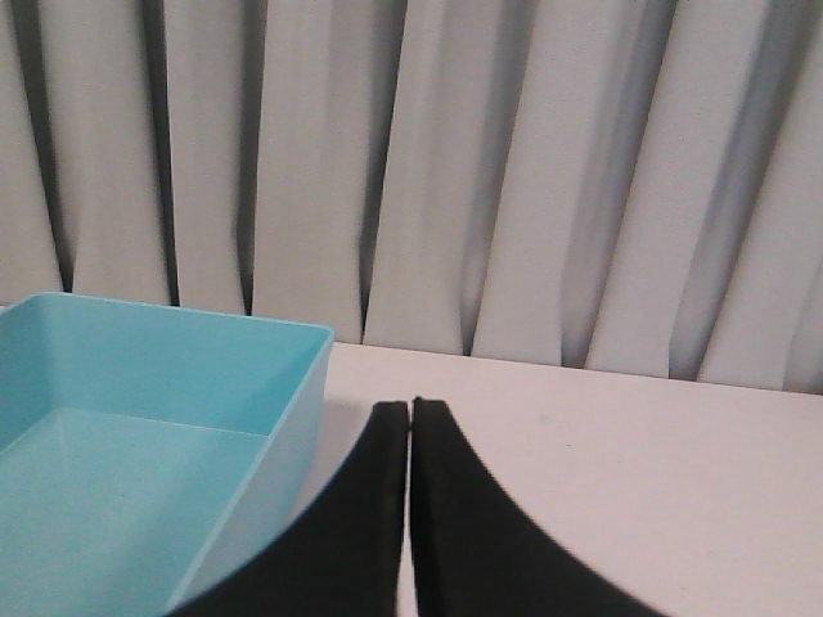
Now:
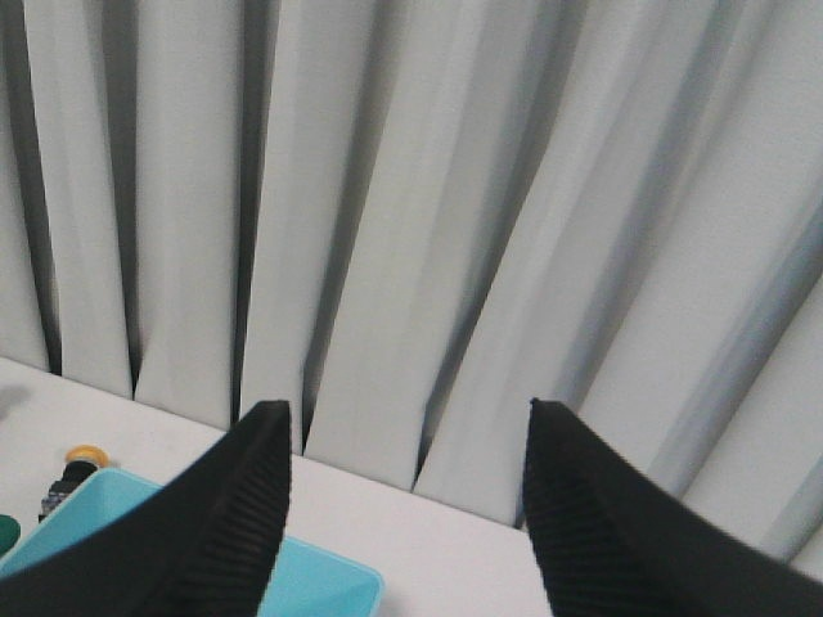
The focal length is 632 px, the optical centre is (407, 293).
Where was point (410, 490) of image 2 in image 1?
[359, 343]
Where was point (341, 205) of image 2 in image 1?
[241, 49]
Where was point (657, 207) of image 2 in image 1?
out of view
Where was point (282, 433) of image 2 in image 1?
on the gripper
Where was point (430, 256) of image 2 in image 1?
[330, 68]
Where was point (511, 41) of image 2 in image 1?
out of view
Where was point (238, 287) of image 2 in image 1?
[157, 161]
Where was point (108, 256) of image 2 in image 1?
[23, 147]
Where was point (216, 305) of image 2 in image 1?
[137, 176]
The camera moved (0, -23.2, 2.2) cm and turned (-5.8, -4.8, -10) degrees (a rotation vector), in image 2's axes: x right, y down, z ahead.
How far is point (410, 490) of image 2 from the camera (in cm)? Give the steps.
Match in image 1: (359, 343)
Lens distortion: small
Corrected for the turn = (359, 343) rotated by (5.8, 4.8, 10) degrees = (410, 275)
Shift in y = 275 - 490 = -215 px
Pixels from centre = 275 - 293 = -18 px
Depth = (focal length * move down - pixels from centre * move ahead) / shift = (632 * (-23.2) - (-18) * 2.2) / (-215) = (-14662.4 - (-39.6)) / (-215) = -14622.8 / (-215) = 68.0 cm
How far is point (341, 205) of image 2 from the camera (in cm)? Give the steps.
Match in image 1: (241, 49)
Lens distortion: small
Corrected for the turn = (241, 49) rotated by (5.8, 4.8, 10) degrees = (341, -45)
Shift in y = -45 - 205 = -250 px
Pixels from centre = -45 - 293 = -338 px
Depth = (focal length * move down - pixels from centre * move ahead) / shift = (632 * (-23.2) - (-338) * 2.2) / (-250) = (-14662.4 - (-743.6)) / (-250) = -13918.8 / (-250) = 55.7 cm
